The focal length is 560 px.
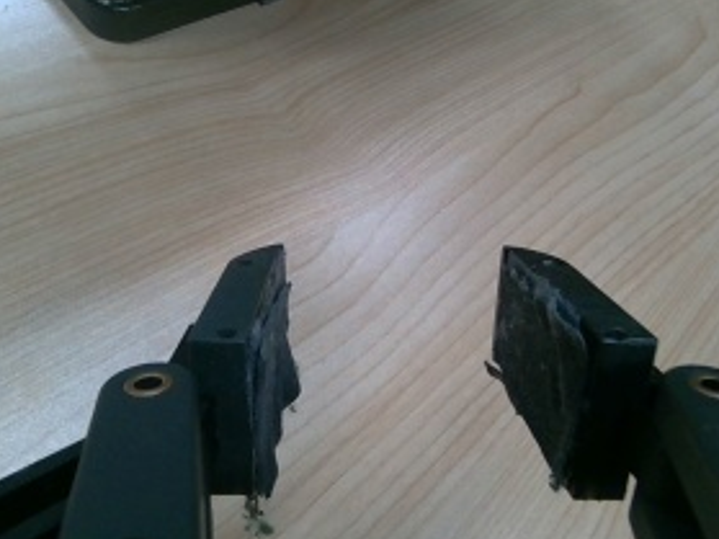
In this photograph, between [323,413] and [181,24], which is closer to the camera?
[323,413]

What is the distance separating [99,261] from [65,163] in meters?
0.034

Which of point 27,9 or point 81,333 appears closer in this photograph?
point 81,333

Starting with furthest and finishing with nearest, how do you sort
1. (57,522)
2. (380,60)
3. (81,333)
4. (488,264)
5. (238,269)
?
1. (380,60)
2. (488,264)
3. (81,333)
4. (238,269)
5. (57,522)

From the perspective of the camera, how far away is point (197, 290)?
0.156 metres

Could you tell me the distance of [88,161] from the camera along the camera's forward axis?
0.537 ft

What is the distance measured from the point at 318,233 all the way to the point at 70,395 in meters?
0.085

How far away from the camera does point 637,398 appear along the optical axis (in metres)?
0.077

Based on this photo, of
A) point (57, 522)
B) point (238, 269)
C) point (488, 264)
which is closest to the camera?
point (57, 522)

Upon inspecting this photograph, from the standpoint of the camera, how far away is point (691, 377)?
7.2cm

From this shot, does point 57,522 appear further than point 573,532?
No

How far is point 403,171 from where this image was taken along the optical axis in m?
0.203

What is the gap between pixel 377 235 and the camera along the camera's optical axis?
7.33 inches

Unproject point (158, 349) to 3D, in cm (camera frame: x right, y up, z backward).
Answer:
(-5.3, -2.1, -14.5)

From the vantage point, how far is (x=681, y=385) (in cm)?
7.0

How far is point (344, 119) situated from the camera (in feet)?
0.674

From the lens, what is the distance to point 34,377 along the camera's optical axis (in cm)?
13.2

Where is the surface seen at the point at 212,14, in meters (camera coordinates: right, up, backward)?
(-0.054, 0.094, -0.206)

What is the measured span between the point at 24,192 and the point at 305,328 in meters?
0.088

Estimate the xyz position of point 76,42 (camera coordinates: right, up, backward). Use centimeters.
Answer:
(-9.4, 7.5, -18.2)

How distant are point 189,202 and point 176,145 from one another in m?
0.021

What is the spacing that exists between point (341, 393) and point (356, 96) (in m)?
0.115

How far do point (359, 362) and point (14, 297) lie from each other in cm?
9.4
